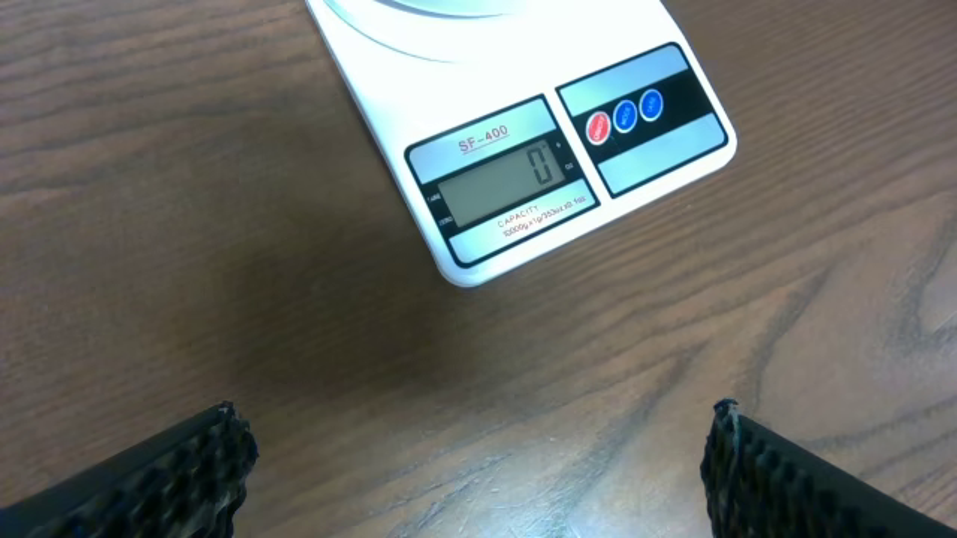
in-plane offset from the gripper's centerline to the scale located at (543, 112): Right: 2.7 centimetres and up: 4.1 centimetres
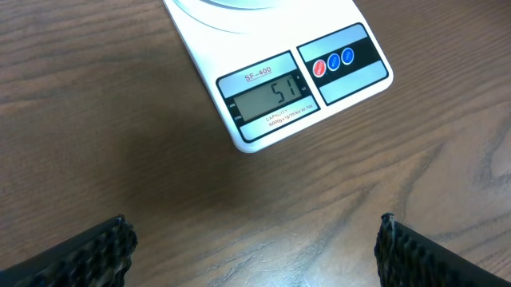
in-plane offset from the gripper's centerline to the scale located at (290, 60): Right: 2.7 centimetres and up: 4.1 centimetres
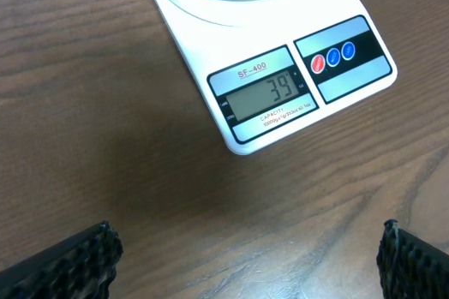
in-plane offset from the gripper's centerline to the scale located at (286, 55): Right: 2.7 centimetres and up: 4.1 centimetres
